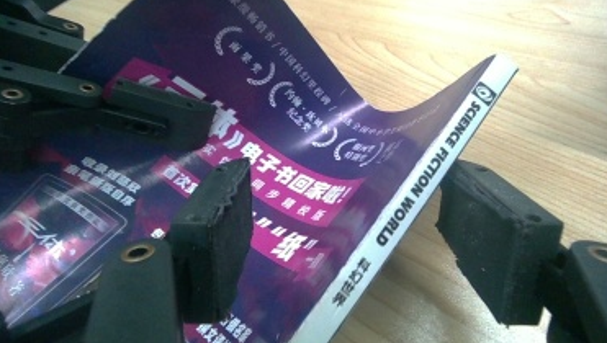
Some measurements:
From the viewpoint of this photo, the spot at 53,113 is 11.8 cm away.
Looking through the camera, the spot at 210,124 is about 15.5 cm away.
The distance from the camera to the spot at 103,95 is 13.6 cm.
